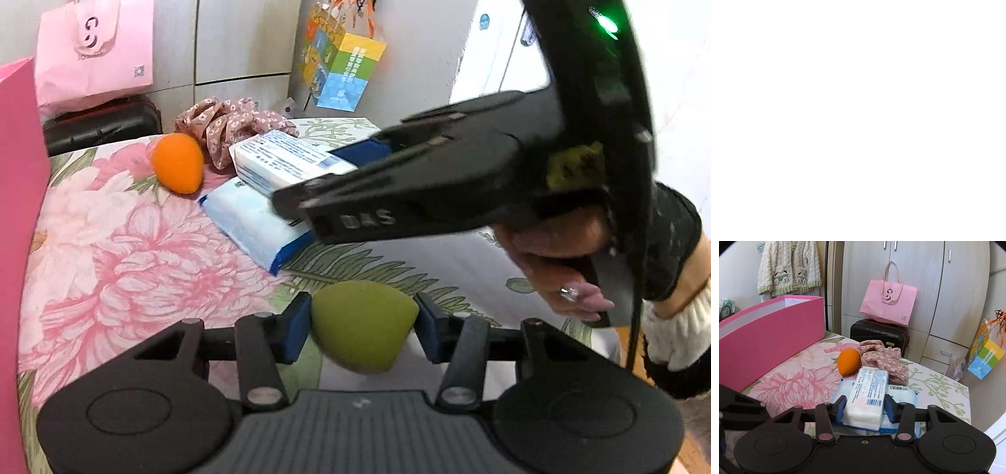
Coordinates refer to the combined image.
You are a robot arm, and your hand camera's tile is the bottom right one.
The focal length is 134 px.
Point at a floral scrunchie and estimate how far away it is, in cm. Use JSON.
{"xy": [884, 361], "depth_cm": 19.3}
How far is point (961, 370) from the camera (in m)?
0.770
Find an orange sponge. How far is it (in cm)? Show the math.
Location: (849, 364)
Opposite edges: (844, 349), (852, 373)
Size in the image = sqrt((852 - 844)**2 + (373 - 349)**2) = 25 px
Physical size ~ 4.5 cm
Distance from the camera = focal length * physical size / size in the image = 134 * 4.5 / 25 = 24.1 cm
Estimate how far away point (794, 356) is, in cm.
26.8
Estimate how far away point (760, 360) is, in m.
0.193
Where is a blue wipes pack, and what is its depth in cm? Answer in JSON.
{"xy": [900, 398], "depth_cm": 16.9}
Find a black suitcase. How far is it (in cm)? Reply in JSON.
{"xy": [878, 336], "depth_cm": 76.4}
